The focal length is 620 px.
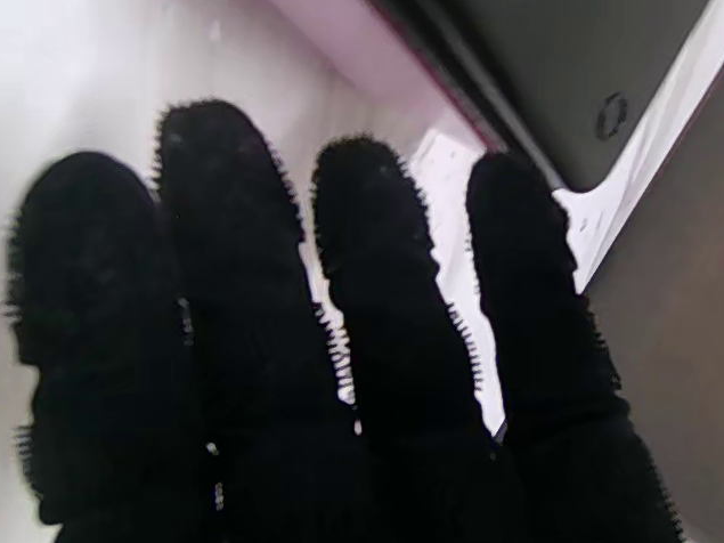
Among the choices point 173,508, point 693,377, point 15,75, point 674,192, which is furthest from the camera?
point 674,192

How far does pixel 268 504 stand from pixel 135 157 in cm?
12.1

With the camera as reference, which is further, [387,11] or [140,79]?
[140,79]

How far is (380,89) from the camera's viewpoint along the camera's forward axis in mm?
182

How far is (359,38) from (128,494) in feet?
0.348

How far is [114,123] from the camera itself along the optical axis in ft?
0.523

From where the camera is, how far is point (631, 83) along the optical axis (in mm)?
143

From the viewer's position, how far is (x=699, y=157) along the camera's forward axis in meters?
0.391

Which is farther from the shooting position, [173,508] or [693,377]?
[693,377]

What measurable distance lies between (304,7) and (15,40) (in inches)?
2.35

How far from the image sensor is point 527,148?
0.444ft

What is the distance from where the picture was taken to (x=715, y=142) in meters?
0.388

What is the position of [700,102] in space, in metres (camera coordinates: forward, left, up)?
(0.401, -0.236, 0.119)

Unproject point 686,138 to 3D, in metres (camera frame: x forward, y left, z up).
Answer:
(0.401, -0.225, 0.092)

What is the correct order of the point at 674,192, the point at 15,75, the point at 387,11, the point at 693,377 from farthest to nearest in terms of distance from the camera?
the point at 674,192 → the point at 693,377 → the point at 15,75 → the point at 387,11

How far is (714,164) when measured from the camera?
0.384 metres

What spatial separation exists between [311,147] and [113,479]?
0.147 m

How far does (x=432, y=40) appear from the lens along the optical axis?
0.113m

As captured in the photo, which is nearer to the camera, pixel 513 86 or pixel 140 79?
pixel 513 86

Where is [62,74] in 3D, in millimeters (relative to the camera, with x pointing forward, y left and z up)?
(147, 64, 43)

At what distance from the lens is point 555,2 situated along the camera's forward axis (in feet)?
0.381

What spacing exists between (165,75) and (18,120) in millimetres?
33
